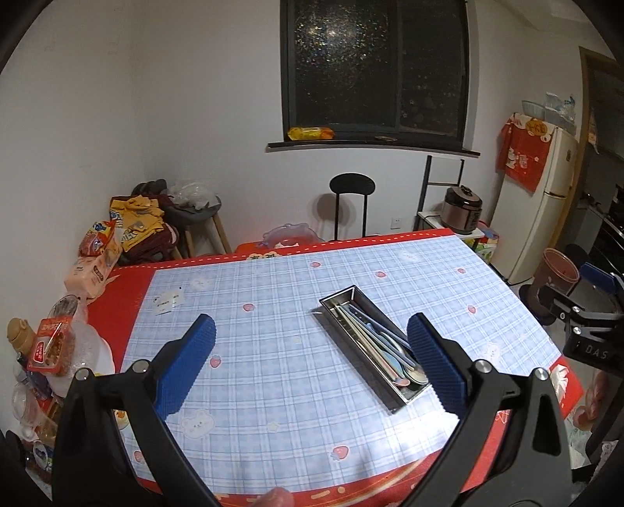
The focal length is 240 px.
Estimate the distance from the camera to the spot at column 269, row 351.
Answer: 0.45 m.
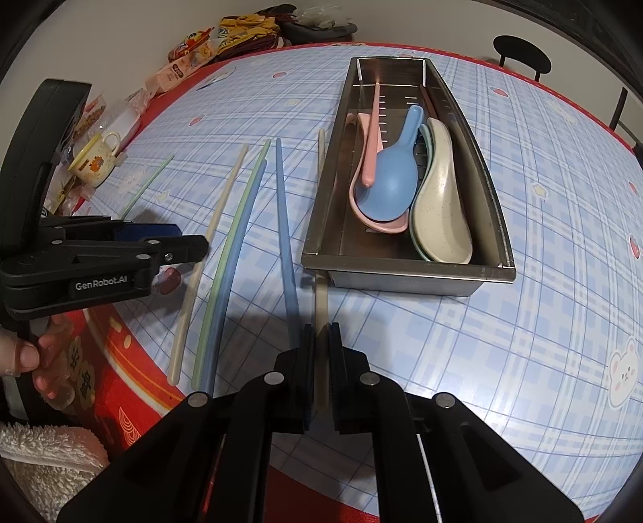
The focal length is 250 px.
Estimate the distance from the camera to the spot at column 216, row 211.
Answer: 0.19 m.
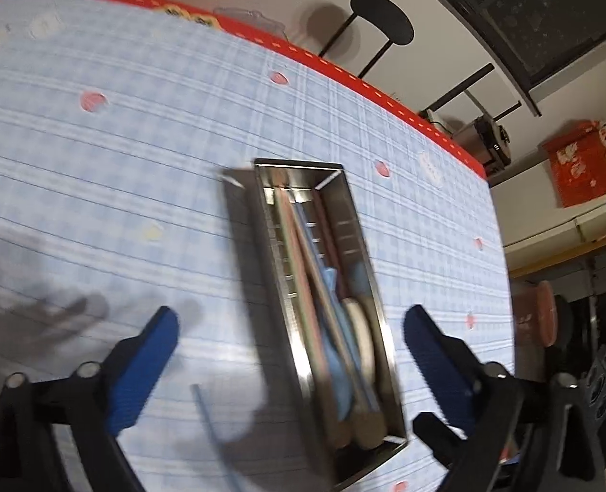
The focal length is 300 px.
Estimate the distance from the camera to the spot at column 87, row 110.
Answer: 0.19 m.
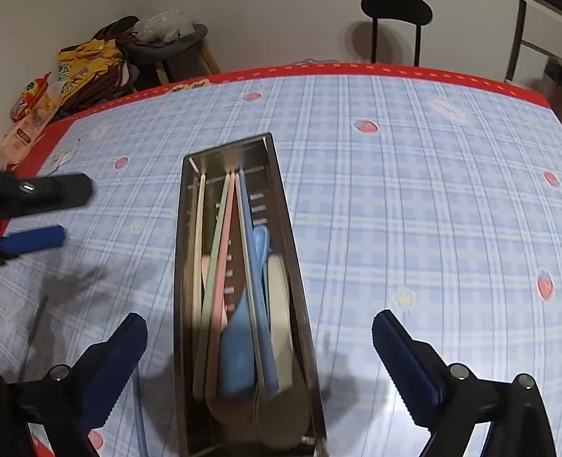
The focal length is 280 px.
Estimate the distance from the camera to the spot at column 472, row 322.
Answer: 0.18 m.
